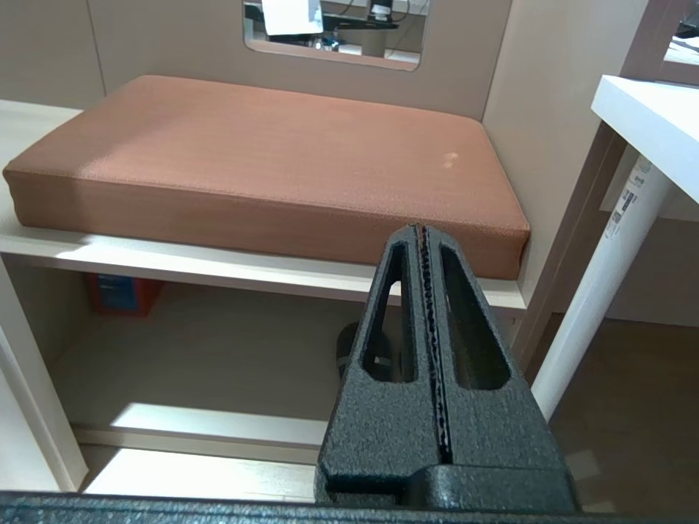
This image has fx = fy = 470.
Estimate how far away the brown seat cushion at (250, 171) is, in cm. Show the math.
Actual span ≈ 65.5 cm
Edges: (35, 142), (521, 208)
Apparent span = sqrt((521 - 35)^2 + (208 - 142)^2) = 490 px
Depth = focal length * actual span / apparent span = 470 * 65.5 / 490 = 62.8 cm
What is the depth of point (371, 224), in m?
0.609
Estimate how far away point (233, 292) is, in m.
1.042
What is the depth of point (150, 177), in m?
0.585
